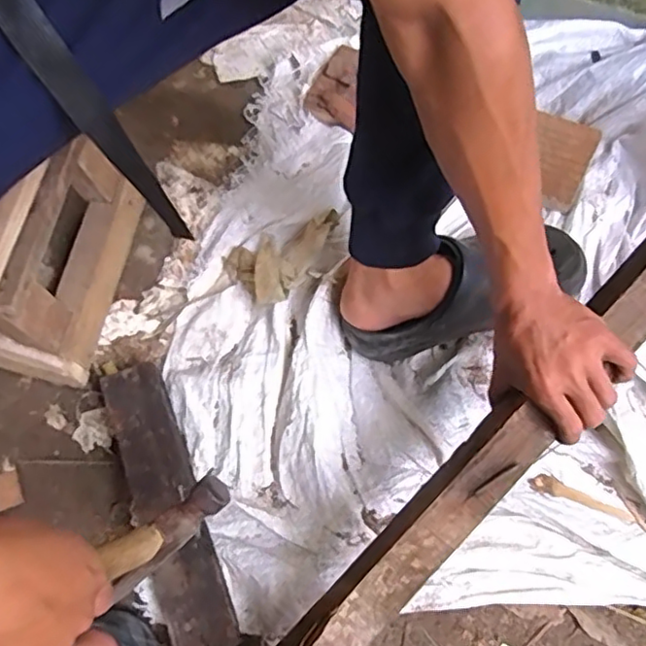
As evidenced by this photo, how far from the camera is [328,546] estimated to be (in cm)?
64.7

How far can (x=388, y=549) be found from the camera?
513mm

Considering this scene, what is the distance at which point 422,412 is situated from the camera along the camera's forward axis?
2.226ft

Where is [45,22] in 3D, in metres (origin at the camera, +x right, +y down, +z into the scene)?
(-0.154, -0.168, 0.376)

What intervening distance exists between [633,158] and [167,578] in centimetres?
72.0

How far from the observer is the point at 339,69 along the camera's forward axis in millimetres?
846

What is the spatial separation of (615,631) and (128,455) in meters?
0.536

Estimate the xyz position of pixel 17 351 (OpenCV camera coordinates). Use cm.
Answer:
(-31.8, 3.1, 68.5)

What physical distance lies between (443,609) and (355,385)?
25.7 centimetres

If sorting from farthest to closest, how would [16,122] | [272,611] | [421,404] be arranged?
[421,404] → [272,611] → [16,122]

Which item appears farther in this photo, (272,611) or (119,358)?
(119,358)

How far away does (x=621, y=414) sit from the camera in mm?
622

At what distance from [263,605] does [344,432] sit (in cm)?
19.4

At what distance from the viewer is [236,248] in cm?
77.8

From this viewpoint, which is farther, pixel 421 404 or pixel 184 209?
pixel 184 209

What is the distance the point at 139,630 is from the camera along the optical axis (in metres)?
0.631

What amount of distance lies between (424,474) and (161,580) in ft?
0.938

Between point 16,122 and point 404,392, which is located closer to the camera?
point 16,122

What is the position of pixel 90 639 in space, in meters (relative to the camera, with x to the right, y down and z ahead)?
(-0.218, 0.300, 0.598)

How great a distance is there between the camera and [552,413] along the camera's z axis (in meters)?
0.482

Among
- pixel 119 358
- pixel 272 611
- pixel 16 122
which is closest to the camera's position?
pixel 16 122

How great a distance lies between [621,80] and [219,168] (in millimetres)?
512

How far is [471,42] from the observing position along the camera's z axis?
0.336 metres
